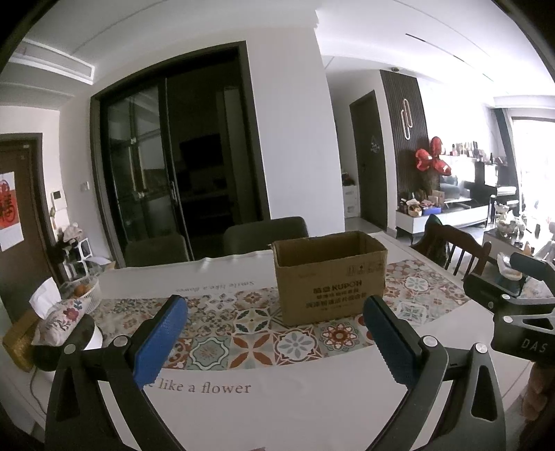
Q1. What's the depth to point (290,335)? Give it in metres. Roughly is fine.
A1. 0.41 m

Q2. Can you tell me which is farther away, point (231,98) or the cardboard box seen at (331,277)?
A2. point (231,98)

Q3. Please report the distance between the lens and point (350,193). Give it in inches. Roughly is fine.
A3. 142 in

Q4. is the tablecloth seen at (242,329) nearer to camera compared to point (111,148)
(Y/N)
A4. Y

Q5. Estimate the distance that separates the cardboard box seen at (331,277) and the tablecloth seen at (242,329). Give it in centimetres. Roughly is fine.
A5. 23 cm

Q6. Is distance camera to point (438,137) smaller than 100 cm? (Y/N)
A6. N

